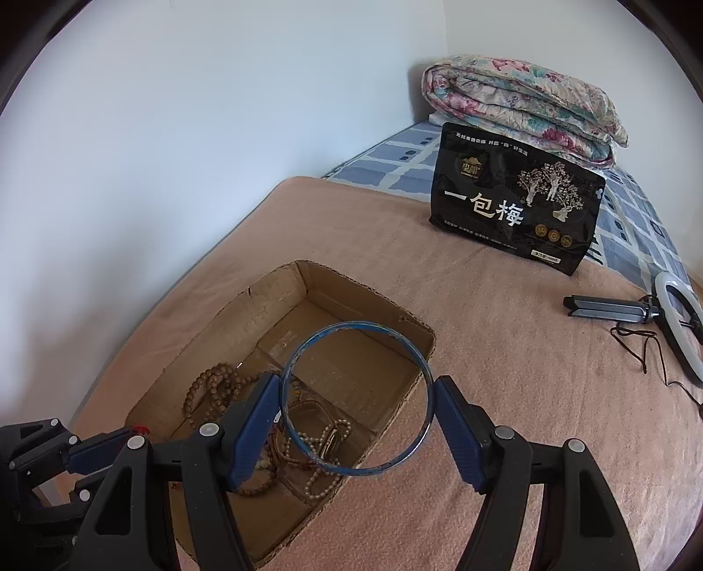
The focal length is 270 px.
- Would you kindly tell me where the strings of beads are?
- The strings of beads are in the open cardboard box.
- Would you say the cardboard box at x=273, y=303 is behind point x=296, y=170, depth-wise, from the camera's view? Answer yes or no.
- No
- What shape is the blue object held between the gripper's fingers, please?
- A round ring
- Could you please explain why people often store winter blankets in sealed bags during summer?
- Sealed bags help keep out dust, moisture and insects while the blankets are not in use.
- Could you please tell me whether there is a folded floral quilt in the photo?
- Yes, there is.
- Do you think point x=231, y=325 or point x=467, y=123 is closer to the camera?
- It looks like point x=231, y=325 is nearer.
